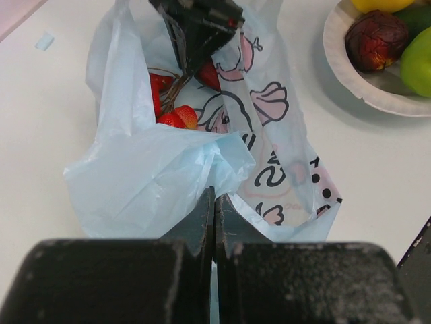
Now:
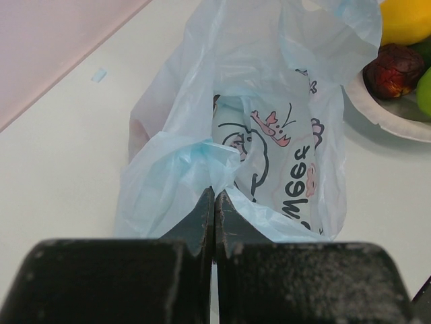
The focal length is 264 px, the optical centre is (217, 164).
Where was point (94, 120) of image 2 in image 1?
[44, 96]
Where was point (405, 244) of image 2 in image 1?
[385, 220]
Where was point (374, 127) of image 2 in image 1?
[356, 102]
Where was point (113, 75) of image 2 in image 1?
[63, 42]
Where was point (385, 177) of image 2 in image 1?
[367, 154]
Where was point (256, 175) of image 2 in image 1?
hidden
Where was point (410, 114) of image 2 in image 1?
[391, 87]
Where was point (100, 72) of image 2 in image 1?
[46, 38]
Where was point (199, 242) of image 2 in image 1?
on the gripper
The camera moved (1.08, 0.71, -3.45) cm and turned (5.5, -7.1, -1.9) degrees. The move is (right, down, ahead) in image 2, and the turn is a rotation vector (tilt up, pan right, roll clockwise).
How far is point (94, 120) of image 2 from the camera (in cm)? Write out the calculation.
Match in image 1: (44, 96)
Lens distortion: small
With the camera's turn undone = (44, 96) rotated by (-5.5, 7.1, 1.9) degrees = (92, 121)
Disparity in x = 92 - 94 = -2 px, too small to triangulate
Estimated depth ≈ 50.4 cm
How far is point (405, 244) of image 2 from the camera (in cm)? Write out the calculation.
Match in image 1: (385, 220)
Lens distortion: small
With the camera's turn undone = (385, 220) rotated by (-5.5, 7.1, 1.9) degrees = (438, 261)
Disparity in x = 438 - 405 = 33 px
Pixels from centre = 438 - 217 = 221 px
Depth = (focal length * move right - pixels from centre * move ahead) / disparity = (264 * 1.08 - 221 * (-3.45)) / 33 = (285.12 - (-762.45)) / 33 = 1047.57 / 33 = 31.7 cm
